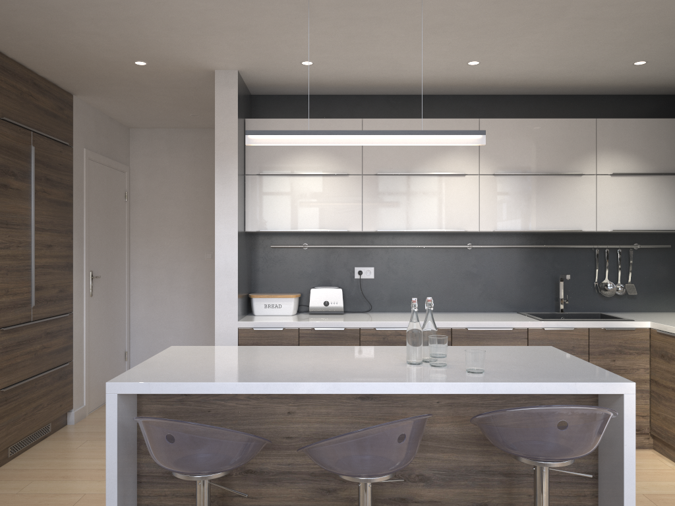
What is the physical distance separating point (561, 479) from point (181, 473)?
141 cm

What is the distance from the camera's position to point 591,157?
4109 millimetres

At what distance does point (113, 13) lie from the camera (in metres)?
2.93

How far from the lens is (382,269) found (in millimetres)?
4430

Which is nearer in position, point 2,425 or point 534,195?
point 2,425

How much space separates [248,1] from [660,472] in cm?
349

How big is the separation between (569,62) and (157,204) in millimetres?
3809

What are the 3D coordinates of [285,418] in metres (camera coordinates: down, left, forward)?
(0.63, 0.20, 2.23)

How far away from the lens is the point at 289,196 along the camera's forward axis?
4111 mm

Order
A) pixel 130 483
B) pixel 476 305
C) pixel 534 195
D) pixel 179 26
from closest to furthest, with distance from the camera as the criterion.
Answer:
pixel 130 483
pixel 179 26
pixel 534 195
pixel 476 305

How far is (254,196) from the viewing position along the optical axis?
4.11m

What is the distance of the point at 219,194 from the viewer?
383 centimetres

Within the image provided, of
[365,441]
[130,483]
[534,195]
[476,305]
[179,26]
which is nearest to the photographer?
[365,441]

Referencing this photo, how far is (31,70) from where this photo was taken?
12.5 ft

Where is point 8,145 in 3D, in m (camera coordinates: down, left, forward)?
(-0.65, 2.00, 3.56)

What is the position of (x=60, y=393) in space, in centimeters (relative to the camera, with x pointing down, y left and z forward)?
(102, 200, 423)

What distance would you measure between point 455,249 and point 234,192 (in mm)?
1717

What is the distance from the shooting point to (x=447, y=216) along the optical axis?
4108mm

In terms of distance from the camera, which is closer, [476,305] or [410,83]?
[410,83]

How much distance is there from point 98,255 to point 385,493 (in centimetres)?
356

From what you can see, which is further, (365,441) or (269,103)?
(269,103)

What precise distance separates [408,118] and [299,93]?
84 centimetres

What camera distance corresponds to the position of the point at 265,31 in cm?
316
